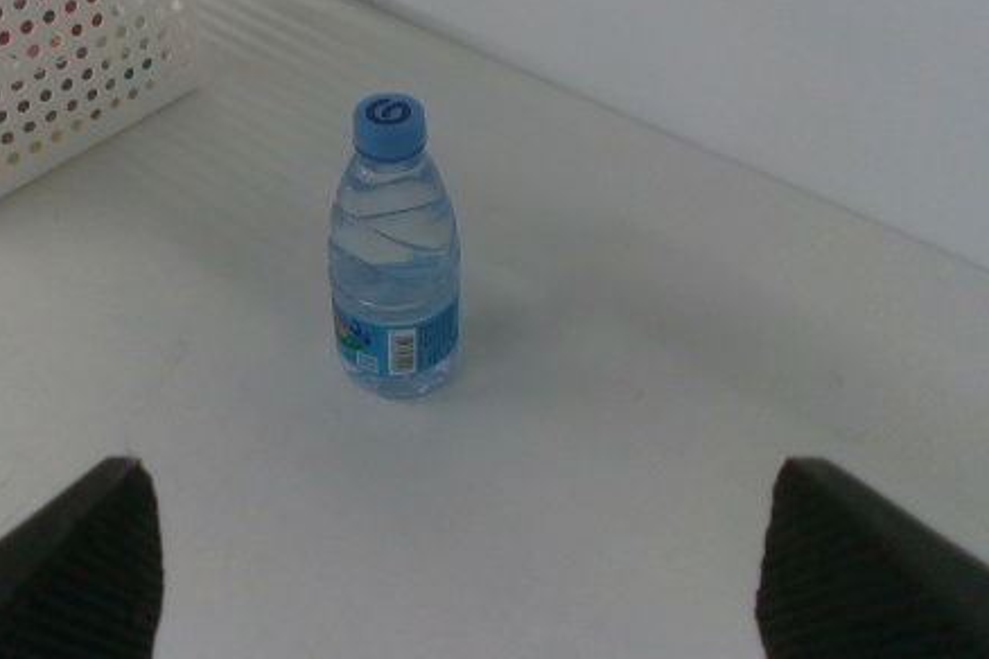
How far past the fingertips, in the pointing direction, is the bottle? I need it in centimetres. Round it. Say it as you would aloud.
Thirty-two centimetres
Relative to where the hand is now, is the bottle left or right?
Left
